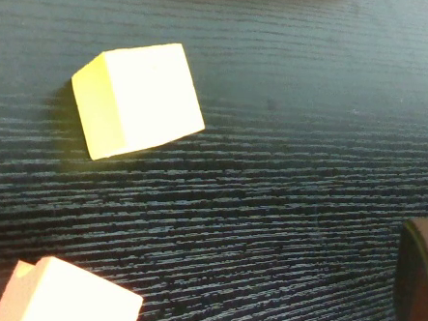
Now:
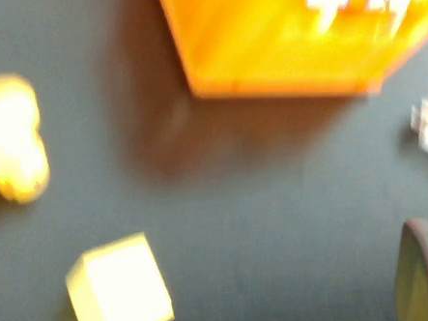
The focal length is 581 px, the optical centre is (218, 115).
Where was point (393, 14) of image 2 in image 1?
out of view
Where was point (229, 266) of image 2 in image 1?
[263, 95]
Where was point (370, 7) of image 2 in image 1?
out of view
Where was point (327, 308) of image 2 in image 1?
[357, 161]
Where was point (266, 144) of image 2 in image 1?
out of view
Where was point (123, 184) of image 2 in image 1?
out of view
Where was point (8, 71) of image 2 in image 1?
out of view
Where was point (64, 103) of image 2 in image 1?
out of view
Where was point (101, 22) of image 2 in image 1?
out of view
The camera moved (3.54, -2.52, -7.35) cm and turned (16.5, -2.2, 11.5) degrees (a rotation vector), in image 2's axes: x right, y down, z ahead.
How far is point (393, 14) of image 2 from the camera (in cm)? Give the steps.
Same point in image 1: out of view, so can't triangulate
Depth by eye ≈ 43.8 cm
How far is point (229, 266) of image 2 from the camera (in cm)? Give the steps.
Same point in image 1: (263, 95)
Lens distortion: small
With the camera's turn undone = (263, 95) rotated by (-16.5, 2.2, -11.5) degrees = (299, 253)
Shift in x = 299 - 229 = 70 px
Pixels from centre = 299 - 218 = 81 px
Depth = (focal length · move right - pixels from centre · move ahead) / shift = (581 · 3.54 - 81 · (-7.35)) / 70 = (2056.74 - (-595.35)) / 70 = 2652.09 / 70 = 37.9 cm
